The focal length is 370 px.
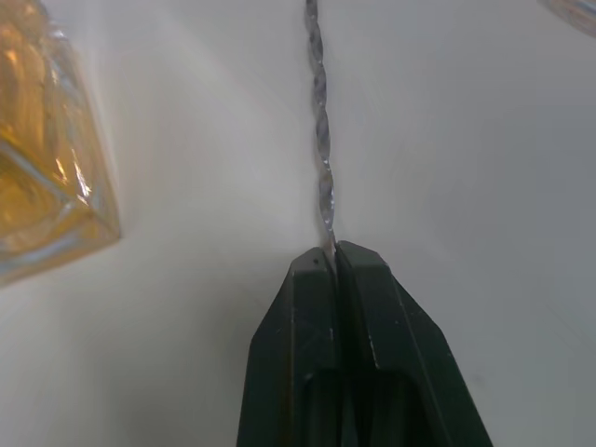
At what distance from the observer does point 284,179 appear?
11.3 centimetres

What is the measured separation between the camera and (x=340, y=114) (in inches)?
4.83

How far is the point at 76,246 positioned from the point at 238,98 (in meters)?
0.07

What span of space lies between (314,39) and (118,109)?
7.5cm

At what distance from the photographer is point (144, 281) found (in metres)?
0.10

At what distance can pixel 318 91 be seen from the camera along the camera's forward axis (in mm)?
127

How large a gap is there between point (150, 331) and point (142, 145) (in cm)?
6.1

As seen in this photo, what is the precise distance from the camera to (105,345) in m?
0.09

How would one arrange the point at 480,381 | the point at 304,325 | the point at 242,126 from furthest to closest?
the point at 242,126
the point at 480,381
the point at 304,325

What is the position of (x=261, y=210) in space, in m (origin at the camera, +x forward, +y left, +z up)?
(0.108, 0.011, 0.004)

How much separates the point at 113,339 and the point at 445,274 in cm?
8.9

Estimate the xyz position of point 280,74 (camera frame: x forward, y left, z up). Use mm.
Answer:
(131, 6, 53)

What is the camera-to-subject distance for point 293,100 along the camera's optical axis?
0.13 m

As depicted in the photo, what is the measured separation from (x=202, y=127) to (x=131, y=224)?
0.04 meters

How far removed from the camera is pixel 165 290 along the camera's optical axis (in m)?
0.10

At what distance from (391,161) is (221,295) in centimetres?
6.5

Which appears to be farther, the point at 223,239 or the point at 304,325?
the point at 223,239

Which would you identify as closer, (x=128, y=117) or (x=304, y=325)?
(x=304, y=325)

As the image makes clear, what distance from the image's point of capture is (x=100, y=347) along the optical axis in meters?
0.09

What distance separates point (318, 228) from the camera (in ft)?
0.35

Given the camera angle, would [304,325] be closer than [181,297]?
Yes

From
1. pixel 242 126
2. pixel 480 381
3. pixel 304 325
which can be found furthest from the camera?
pixel 242 126

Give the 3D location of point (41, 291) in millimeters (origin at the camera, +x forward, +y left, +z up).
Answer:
(100, 70, -19)
